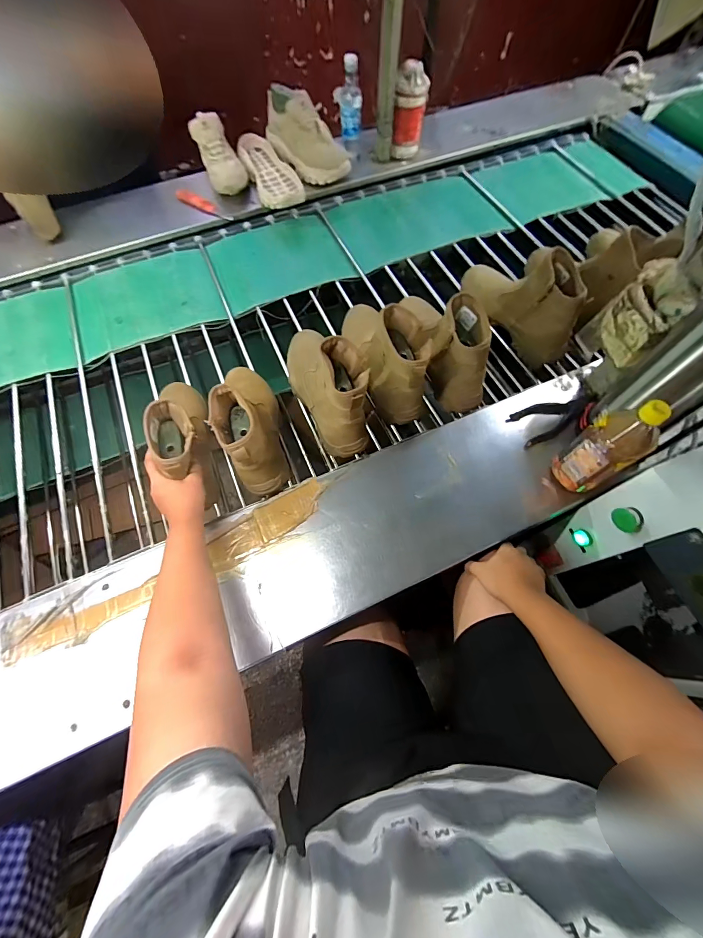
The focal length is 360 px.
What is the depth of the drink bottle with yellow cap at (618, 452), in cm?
56.6
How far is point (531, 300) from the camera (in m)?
0.727
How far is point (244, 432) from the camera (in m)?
0.606
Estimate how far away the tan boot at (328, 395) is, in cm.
68.8
